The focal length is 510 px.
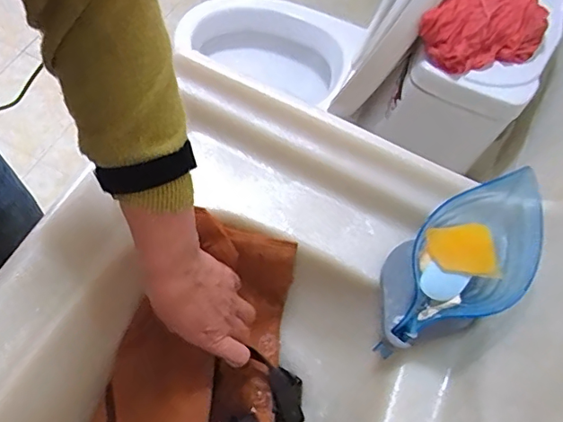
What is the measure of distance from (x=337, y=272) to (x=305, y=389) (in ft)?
0.45

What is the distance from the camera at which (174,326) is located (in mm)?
443

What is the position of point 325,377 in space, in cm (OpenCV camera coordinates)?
(4.3, 17.3, 54.4)

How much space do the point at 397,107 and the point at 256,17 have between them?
23.98 inches

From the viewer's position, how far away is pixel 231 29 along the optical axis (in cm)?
140.0

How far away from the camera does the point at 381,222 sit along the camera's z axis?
531 mm

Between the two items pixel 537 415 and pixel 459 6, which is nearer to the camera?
pixel 537 415

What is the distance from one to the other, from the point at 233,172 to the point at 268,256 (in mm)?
98

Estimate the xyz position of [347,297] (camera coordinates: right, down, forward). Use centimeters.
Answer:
(6.2, 8.5, 51.9)

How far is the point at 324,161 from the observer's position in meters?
0.53

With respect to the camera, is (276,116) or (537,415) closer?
(537,415)

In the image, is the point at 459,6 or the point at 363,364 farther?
the point at 459,6

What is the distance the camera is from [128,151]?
344 mm

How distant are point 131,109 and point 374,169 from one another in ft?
0.89

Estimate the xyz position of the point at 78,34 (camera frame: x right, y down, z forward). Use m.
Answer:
(-0.126, -0.110, 0.304)

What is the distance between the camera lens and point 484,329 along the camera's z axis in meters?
0.47

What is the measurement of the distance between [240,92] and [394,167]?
174mm

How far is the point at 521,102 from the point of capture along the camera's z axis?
82.0 centimetres

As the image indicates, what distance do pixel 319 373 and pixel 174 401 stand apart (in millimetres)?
153

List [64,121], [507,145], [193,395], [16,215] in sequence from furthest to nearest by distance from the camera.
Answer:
1. [64,121]
2. [507,145]
3. [16,215]
4. [193,395]

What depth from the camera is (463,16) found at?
0.82 m

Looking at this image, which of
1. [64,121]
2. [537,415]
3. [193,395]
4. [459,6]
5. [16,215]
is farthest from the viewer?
[64,121]

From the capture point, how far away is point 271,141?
542 millimetres
